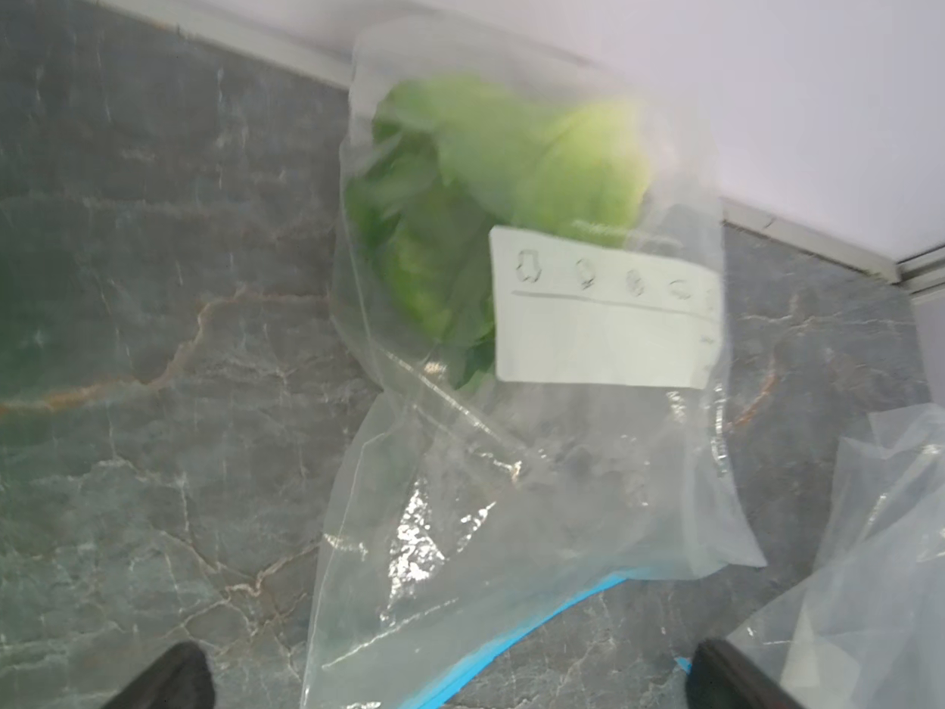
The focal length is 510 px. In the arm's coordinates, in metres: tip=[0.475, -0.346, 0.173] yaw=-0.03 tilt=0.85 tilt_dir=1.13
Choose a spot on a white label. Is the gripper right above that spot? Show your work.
White label: pixel (606, 317)
Where the gripper would land: (297, 600)
Offset right in the image ≈ 0.093 m
Offset up in the image ≈ 0.103 m
Image right, in the arm's axes = (cos(yaw), sin(yaw)) = (cos(-0.03), sin(-0.03)) = (1.000, -0.030)
Image up, in the arm's axes = (-sin(yaw), cos(yaw)) = (0.030, 1.000)
Move = offset right * image right + offset up * image up = 0.093 * (1.000, -0.030) + 0.103 * (0.030, 1.000) = (0.096, 0.100) m
Goal = tip + move = (0.475, -0.346) + (0.096, 0.100) = (0.571, -0.246) m
Distance to move = sqrt(0.096^2 + 0.100^2) = 0.139 m
Lined up (within 0.02 m)? 0.139 >= 0.02, so no
